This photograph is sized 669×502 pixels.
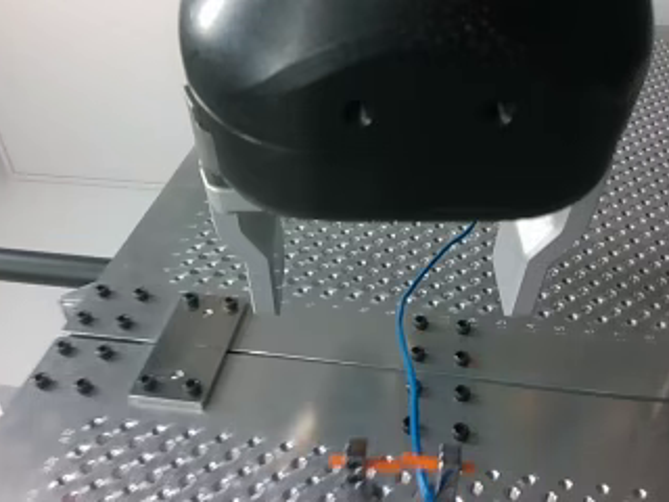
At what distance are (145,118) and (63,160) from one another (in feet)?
1.05

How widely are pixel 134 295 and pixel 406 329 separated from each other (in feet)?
0.68

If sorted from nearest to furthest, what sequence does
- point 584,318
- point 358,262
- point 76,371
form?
point 76,371 → point 584,318 → point 358,262

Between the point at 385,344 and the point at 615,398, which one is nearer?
the point at 615,398

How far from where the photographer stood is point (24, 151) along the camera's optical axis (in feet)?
6.13

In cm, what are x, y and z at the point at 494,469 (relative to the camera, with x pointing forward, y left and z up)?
(35.9, -9.1, -12.5)

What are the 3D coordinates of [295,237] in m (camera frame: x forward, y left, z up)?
(0.541, 0.033, 0.012)

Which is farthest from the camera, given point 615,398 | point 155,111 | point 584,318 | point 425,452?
point 155,111

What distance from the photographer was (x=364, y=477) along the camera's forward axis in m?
0.36

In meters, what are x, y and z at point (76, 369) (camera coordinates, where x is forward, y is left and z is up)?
(0.428, 0.173, -0.079)

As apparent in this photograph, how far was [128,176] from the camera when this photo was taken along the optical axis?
1.87m

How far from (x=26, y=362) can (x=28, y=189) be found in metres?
0.72

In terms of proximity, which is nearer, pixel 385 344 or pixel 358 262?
pixel 385 344

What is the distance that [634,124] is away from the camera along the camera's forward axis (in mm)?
688

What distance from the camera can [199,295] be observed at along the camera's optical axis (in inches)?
18.77

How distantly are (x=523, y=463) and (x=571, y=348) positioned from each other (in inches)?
4.11

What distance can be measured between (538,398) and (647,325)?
11.3 centimetres

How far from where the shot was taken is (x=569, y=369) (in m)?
0.42

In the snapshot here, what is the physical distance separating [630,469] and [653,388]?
0.227 feet

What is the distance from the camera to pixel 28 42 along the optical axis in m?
1.65

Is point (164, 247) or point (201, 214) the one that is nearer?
point (164, 247)

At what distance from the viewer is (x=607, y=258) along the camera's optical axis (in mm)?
509

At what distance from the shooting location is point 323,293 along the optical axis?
1.586 feet
